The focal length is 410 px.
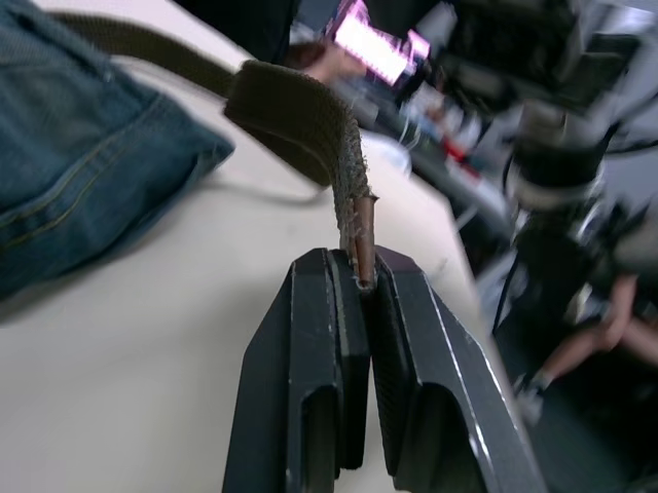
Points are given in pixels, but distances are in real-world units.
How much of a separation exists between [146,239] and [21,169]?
0.229 feet

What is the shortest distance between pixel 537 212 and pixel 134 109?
0.950 ft

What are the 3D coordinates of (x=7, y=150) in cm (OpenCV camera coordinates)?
(-9.7, -2.8, 12.0)

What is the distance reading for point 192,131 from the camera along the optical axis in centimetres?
20.9

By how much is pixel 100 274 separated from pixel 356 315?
13.0 cm

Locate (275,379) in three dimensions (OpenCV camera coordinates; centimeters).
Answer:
(-0.8, 2.0, 6.0)

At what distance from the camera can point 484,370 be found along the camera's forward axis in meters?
0.062

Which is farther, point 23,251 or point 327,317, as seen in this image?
point 23,251

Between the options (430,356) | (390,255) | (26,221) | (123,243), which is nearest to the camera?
(430,356)

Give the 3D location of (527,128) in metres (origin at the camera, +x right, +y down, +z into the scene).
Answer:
(0.139, -0.080, 0.277)

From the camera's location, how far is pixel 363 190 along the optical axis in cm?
9.0

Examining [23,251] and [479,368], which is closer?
[479,368]

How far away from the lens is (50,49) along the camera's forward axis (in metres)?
0.167

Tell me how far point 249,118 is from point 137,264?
0.258 feet

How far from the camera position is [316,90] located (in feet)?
0.404

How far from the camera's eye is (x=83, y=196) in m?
0.141

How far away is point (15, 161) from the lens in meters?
0.121

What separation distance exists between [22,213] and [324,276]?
10.2 centimetres

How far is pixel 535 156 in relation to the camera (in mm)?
287

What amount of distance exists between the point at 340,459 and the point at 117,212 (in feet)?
0.443

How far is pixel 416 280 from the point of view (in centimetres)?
7.2

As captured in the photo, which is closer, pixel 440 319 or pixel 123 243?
pixel 440 319

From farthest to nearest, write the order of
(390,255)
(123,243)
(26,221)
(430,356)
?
(123,243)
(26,221)
(390,255)
(430,356)
